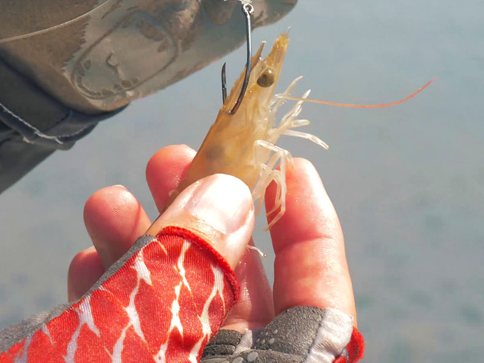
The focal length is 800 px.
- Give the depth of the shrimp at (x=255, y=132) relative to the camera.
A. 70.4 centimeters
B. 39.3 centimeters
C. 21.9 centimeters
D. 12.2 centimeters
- C
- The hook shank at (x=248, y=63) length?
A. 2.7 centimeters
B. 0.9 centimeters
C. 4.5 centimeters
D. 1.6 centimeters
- A
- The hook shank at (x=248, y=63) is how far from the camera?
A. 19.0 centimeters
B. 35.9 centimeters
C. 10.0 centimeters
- A
